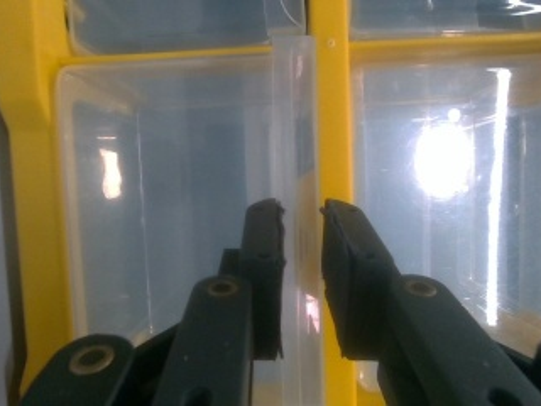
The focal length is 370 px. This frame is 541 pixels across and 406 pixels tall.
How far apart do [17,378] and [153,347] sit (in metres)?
0.105

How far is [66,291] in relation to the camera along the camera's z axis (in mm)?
124

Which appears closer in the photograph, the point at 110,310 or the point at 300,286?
the point at 300,286

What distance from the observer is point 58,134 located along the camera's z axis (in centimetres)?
12.1

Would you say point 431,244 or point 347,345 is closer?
point 347,345

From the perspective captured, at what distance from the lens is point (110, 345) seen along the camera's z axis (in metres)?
0.059

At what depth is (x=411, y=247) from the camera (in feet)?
0.624

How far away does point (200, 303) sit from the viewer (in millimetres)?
66

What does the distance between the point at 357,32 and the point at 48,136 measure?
0.103 m

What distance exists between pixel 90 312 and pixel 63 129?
0.059 metres

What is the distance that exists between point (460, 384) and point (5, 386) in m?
0.147

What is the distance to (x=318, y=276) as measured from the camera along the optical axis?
0.316ft

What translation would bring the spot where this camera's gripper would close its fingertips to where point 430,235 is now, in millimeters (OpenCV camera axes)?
(73, 10, 75)

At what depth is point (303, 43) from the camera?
0.093m

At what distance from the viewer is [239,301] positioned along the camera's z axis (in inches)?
2.59

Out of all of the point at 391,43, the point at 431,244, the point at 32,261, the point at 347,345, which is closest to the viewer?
the point at 347,345

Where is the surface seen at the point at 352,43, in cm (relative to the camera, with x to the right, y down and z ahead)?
(2.6, -5.2, 11.9)

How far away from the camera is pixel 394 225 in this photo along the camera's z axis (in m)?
0.190

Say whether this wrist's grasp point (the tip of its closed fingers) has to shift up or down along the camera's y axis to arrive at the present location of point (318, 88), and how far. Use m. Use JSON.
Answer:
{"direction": "up", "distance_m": 0.036}

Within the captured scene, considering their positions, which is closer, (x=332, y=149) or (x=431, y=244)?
(x=332, y=149)

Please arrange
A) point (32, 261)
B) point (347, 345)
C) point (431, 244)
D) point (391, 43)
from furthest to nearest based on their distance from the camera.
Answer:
point (431, 244) > point (32, 261) > point (391, 43) > point (347, 345)

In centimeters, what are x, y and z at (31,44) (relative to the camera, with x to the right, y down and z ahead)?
(-7.3, -4.9, 11.2)

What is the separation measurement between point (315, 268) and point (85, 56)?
0.091m

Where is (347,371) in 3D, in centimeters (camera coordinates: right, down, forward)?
(2.1, 4.5, 9.8)

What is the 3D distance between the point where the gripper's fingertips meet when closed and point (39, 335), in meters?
0.096

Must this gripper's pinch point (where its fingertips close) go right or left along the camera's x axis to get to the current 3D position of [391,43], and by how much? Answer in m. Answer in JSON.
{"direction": "right", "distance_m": 0.025}

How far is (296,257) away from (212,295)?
33 mm
